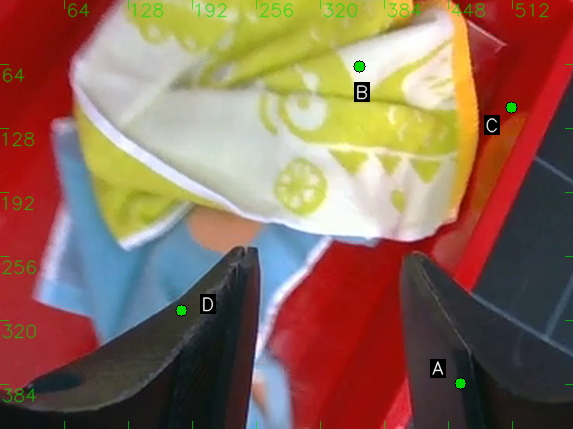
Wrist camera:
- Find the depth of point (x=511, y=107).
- 375 mm
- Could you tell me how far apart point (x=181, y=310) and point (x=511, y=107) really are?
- 320 mm
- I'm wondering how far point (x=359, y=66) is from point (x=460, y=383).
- 308 mm
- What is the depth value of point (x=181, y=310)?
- 108 mm
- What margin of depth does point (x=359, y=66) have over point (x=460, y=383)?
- 288 mm
